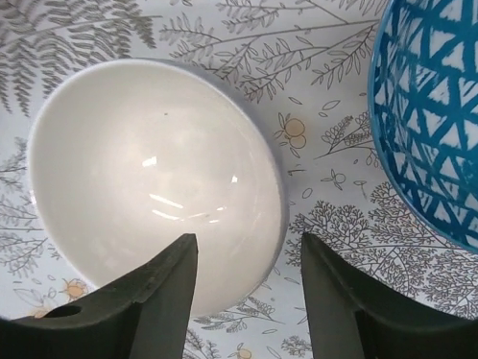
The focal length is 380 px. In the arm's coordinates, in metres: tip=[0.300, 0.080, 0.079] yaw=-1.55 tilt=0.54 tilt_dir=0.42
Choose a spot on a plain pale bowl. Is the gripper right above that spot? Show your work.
Plain pale bowl: pixel (146, 157)
Where the gripper would land: (268, 202)
Offset right in the picture ~ -0.071 m
Offset up in the picture ~ 0.014 m
Picture right, in the arm's axes = (cos(yaw), sin(yaw)) = (cos(-1.55), sin(-1.55)) = (0.021, -1.000)
Picture up, in the arm's axes = (-sin(yaw), cos(yaw)) = (1.000, 0.021)
Move = offset right * picture right + offset up * picture up = -0.071 * (0.021, -1.000) + 0.014 * (1.000, 0.021) = (0.013, 0.071) m
New position = tip + move = (0.300, 0.080) + (0.013, 0.071) = (0.313, 0.151) m
Length of the move = sqrt(0.013**2 + 0.071**2) = 0.072 m
Lined up (within 0.02 m)? 0.072 >= 0.02, so no
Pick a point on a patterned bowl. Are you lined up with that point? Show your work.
Patterned bowl: pixel (464, 76)
Where the gripper would land: (268, 202)
Offset right in the picture ~ 0.076 m
Offset up in the picture ~ 0.062 m
Picture right, in the arm's axes = (cos(yaw), sin(yaw)) = (cos(-1.55), sin(-1.55)) = (0.021, -1.000)
Picture up, in the arm's axes = (-sin(yaw), cos(yaw)) = (1.000, 0.021)
Move = offset right * picture right + offset up * picture up = 0.076 * (0.021, -1.000) + 0.062 * (1.000, 0.021) = (0.064, -0.075) m
New position = tip + move = (0.300, 0.080) + (0.064, -0.075) = (0.364, 0.005) m
Length of the move = sqrt(0.064**2 + (-0.075)**2) = 0.099 m
Lined up (within 0.02 m)? 0.099 >= 0.02, so no
